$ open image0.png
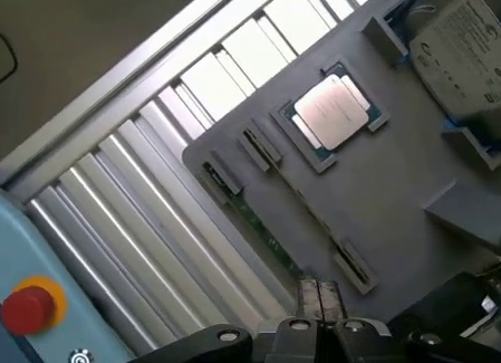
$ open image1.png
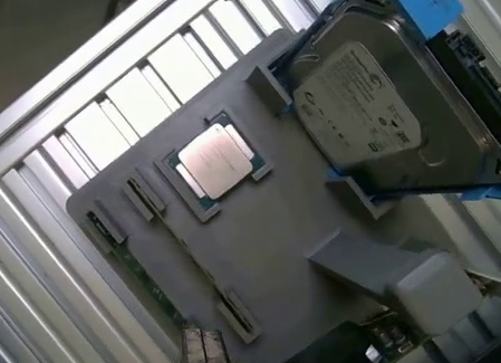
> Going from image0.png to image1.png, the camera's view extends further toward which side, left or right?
right
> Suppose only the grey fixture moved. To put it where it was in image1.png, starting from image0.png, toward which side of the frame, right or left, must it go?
left
